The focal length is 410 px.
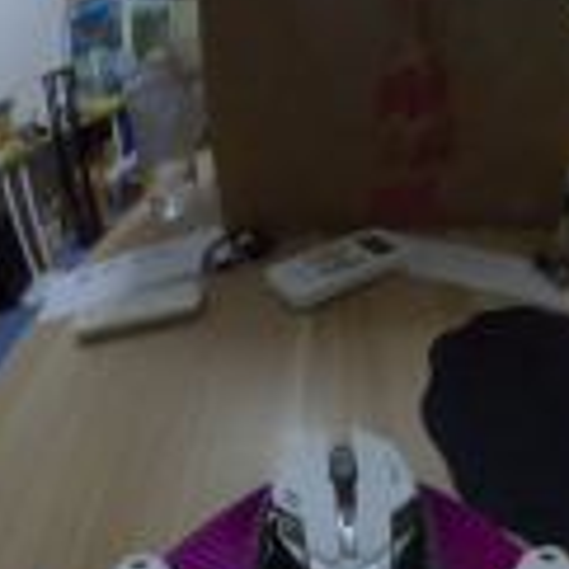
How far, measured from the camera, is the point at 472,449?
0.658ft

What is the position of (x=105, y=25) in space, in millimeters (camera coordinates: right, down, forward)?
(-1536, -2178, 2612)

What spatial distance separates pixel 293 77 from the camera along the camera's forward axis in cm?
35.4

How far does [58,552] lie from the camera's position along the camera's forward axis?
0.164m

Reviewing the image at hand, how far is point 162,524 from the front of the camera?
0.182 m

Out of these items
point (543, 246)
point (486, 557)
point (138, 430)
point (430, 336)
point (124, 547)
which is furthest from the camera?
point (543, 246)

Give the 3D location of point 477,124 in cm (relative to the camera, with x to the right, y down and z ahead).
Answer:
(19.2, -17.3, 37.1)

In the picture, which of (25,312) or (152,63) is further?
(25,312)

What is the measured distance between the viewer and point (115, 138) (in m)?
2.780

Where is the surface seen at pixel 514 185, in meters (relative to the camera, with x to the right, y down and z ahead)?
(0.258, -0.122, 0.410)

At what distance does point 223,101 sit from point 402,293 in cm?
24.7

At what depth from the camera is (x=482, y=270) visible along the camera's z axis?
1.182 ft

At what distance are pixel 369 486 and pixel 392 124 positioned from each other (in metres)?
0.340

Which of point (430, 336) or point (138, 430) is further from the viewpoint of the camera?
point (430, 336)

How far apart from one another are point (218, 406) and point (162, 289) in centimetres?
14.3

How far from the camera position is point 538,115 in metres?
0.359

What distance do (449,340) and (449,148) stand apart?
0.220 metres

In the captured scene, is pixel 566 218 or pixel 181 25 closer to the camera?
pixel 566 218

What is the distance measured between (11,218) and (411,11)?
2188mm

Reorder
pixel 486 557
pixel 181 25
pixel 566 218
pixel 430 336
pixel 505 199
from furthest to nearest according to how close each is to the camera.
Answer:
pixel 181 25 > pixel 566 218 > pixel 505 199 > pixel 430 336 > pixel 486 557

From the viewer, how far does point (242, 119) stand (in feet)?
1.239

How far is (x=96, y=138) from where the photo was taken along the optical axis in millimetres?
2680

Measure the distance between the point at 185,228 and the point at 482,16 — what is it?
16.19 inches
